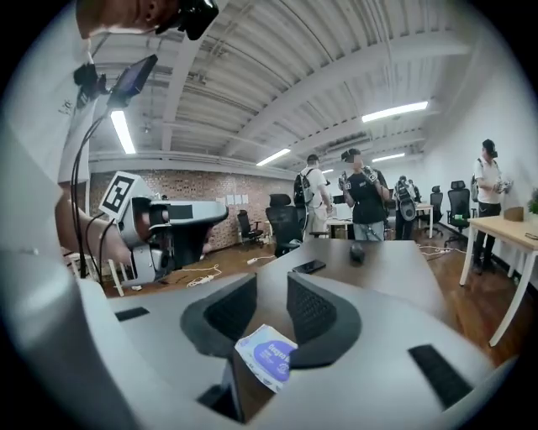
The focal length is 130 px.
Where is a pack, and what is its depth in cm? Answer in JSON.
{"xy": [303, 196], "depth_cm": 171.9}
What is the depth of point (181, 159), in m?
2.845
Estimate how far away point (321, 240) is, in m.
0.992
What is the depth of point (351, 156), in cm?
108.1
